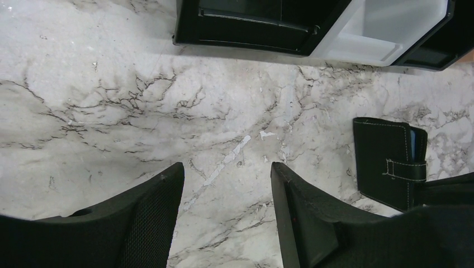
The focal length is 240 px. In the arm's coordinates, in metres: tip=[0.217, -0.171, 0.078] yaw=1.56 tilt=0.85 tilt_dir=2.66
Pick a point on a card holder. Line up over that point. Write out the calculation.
Card holder: at (390, 142)
Going straight down, the gripper lands at: (192, 148)
Gap right in the image ~ 0.207 m
Gap up in the image ~ -0.004 m
Image right, in the arm's axes = (cos(yaw), sin(yaw)) = (cos(1.56), sin(1.56)) = (0.011, 1.000)
Image up, in the arm's axes = (-sin(yaw), cos(yaw)) = (-1.000, 0.011)
Move = gap right * image right + gap up * image up = 0.207 * (0.011, 1.000) + (-0.004) * (-1.000, 0.011) = (0.006, 0.207) m
Goal = tip + move = (0.217, -0.171) + (0.006, 0.207) = (0.223, 0.036) m
Distance to move = sqrt(0.006**2 + 0.207**2) = 0.207 m
Already lined up (within 0.02 m)? 0.207 >= 0.02, so no
